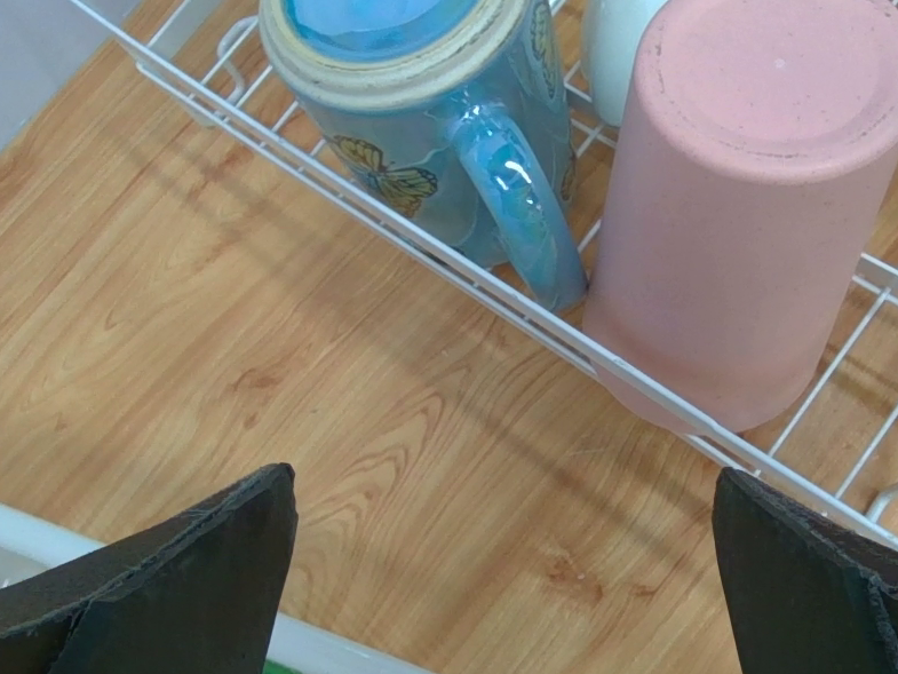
Question: How far apart are the jaw tips and the butterfly mug near (427, 101), in inches? Number only.
Answer: 4.5

